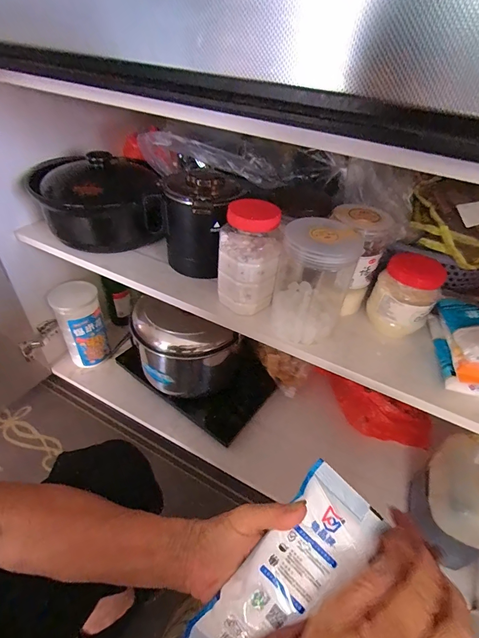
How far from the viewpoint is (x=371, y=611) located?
21.7 cm

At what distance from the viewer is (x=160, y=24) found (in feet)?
1.45

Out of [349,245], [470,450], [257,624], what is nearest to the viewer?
[257,624]

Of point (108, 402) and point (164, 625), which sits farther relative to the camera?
point (108, 402)

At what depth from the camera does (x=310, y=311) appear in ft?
1.50

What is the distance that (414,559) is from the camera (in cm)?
23.6

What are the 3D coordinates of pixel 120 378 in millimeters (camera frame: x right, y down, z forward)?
(-296, 149, 829)

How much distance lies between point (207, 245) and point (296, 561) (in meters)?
0.44

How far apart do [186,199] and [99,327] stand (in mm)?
436

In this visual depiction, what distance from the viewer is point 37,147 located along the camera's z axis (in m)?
0.65

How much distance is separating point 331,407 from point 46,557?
2.102ft

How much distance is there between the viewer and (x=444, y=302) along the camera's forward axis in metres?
0.47

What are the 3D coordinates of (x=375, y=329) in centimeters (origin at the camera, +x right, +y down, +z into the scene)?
(20.9, 1.7, 51.2)

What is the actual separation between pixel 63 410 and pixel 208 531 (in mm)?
733

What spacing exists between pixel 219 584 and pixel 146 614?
42.4 cm

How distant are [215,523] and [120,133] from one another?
78.3cm

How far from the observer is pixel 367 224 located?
1.465ft

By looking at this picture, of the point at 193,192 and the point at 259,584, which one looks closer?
the point at 259,584

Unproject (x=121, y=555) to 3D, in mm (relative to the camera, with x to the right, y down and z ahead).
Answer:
(-101, 202, 284)

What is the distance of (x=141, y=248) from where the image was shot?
2.081ft

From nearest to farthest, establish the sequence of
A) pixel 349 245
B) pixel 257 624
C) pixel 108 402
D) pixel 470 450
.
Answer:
pixel 257 624 → pixel 349 245 → pixel 470 450 → pixel 108 402

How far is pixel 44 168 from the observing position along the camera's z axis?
611 millimetres

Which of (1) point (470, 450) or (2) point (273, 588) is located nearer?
(2) point (273, 588)
